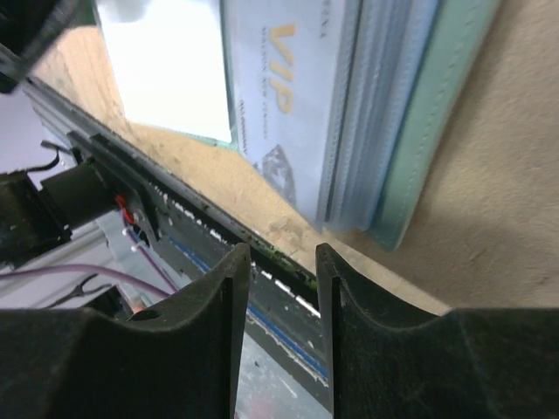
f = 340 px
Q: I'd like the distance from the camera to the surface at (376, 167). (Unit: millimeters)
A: I'd estimate 102mm.
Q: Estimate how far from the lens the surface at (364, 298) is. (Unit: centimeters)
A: 8.5cm or so.
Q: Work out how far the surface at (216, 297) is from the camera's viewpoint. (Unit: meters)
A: Close to 0.088m.
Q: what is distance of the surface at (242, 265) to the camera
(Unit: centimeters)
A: 12.1cm, roughly.
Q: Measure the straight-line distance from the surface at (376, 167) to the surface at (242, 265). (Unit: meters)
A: Looks like 0.056m.
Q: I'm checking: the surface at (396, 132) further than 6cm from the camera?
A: Yes
